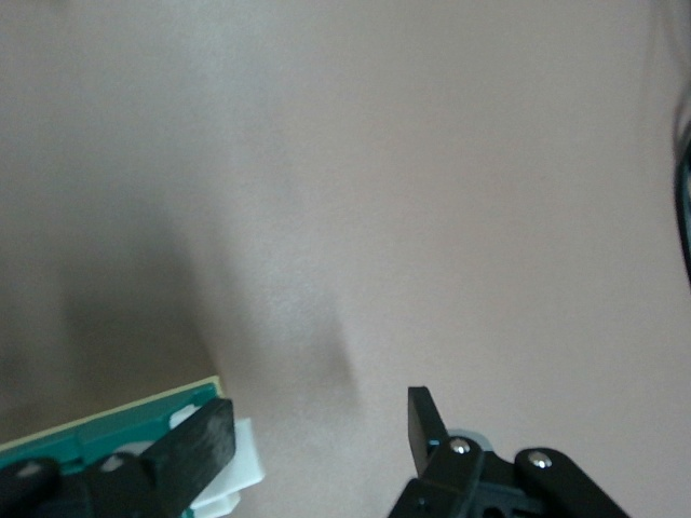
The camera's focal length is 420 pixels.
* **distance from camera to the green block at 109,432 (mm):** 152
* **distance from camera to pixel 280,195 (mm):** 219
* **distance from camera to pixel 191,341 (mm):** 200
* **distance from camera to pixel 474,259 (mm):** 247
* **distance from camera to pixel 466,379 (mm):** 239
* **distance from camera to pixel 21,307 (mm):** 182
